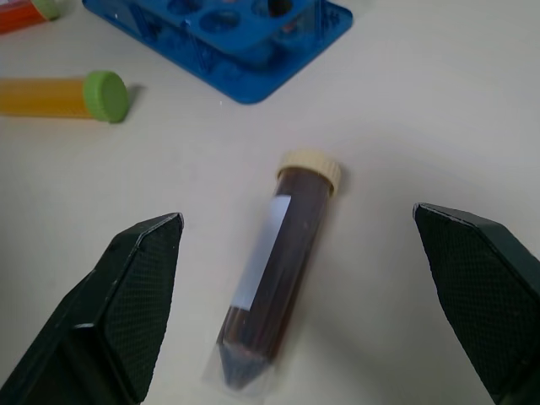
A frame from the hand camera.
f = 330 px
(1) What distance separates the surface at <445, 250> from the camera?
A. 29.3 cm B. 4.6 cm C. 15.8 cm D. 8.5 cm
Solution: D
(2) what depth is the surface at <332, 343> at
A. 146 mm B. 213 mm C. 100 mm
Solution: A
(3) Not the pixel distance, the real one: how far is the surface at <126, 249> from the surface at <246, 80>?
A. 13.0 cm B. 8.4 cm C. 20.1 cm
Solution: C
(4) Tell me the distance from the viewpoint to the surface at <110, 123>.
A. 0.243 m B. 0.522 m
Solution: A
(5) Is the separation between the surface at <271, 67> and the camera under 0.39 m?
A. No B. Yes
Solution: B
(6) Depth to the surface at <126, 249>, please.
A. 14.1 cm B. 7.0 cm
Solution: B
